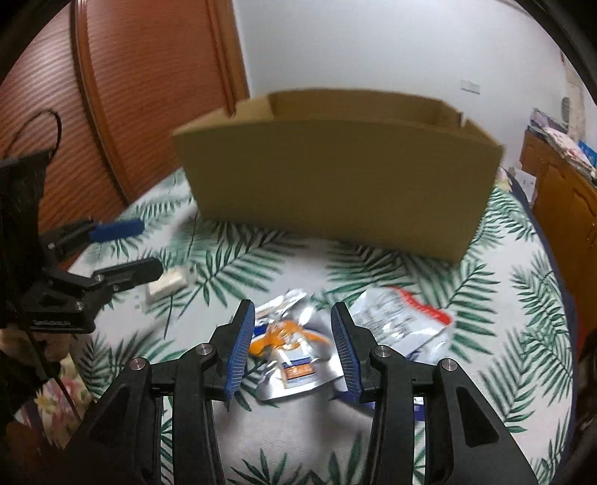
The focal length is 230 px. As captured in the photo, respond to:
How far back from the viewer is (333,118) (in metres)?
0.140

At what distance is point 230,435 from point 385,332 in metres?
0.123

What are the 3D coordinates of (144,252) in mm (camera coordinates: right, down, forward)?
(-193, 7, 255)

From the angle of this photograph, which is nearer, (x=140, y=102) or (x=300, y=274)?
(x=300, y=274)

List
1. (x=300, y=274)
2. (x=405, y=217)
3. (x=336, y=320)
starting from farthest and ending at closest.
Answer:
(x=300, y=274) → (x=405, y=217) → (x=336, y=320)

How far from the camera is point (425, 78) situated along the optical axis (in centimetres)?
119.5

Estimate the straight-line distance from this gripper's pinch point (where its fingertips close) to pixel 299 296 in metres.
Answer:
0.057

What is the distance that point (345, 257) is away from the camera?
21.0 centimetres

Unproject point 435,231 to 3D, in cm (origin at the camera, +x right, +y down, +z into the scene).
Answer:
(12.5, -1.4, 17.2)

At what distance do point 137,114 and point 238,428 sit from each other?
934mm

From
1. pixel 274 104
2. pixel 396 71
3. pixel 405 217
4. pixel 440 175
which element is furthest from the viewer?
pixel 396 71

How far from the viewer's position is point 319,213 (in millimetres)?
210

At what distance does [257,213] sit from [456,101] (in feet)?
6.589

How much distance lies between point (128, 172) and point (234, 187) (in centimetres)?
70.3

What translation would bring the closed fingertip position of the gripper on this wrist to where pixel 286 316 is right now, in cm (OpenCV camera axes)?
(-0.6, 1.8, 4.4)

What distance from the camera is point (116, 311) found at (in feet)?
0.617

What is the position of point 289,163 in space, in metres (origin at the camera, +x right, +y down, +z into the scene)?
(-0.002, -0.069, 0.180)

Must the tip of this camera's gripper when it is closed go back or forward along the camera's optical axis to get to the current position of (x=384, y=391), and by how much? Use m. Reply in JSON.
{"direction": "back", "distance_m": 0.071}

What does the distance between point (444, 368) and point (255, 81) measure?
2.391 meters

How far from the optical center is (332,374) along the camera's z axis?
5.05 inches

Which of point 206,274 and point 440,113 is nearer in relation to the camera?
point 206,274

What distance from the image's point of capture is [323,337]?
5.90 inches

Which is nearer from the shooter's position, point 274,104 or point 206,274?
point 206,274

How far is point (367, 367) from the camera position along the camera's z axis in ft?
0.239

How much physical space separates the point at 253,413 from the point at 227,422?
2.0 cm

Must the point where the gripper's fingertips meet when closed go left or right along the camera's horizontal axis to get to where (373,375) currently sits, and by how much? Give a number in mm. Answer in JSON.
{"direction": "right", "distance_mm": 28}

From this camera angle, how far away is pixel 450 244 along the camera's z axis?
174mm
